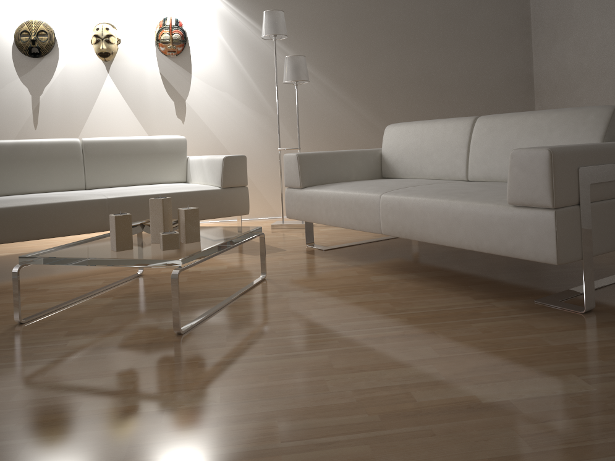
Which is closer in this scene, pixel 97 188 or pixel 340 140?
pixel 97 188

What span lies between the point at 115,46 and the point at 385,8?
7.73ft

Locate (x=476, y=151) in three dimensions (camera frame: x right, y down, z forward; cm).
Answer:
(88, -41, 278)

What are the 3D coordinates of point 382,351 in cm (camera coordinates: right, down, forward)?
(22, 35, 169)

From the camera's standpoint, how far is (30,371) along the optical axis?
5.46ft

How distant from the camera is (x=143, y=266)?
1938mm

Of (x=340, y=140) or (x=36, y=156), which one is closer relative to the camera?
(x=36, y=156)

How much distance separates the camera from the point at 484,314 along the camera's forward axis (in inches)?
77.7

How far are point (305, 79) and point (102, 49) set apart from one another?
1699 millimetres

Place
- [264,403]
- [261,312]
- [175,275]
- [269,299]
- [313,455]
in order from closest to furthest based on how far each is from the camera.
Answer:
[313,455] → [264,403] → [175,275] → [261,312] → [269,299]

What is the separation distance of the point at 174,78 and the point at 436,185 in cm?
277

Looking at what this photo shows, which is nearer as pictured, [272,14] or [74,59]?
[272,14]

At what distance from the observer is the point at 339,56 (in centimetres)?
461

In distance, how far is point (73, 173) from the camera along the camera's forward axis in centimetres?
351

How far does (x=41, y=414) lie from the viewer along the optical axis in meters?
1.40

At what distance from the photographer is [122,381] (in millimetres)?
1564

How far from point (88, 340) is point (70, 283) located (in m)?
0.93

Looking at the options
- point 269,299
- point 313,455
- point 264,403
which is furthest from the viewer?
point 269,299

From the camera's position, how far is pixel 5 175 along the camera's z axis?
3.30m

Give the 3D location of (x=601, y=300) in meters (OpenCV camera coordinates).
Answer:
(1.09, 0.25, 2.06)

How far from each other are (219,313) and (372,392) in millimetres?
863

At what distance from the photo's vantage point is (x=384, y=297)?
7.33 ft

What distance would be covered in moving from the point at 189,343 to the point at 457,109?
12.3 feet
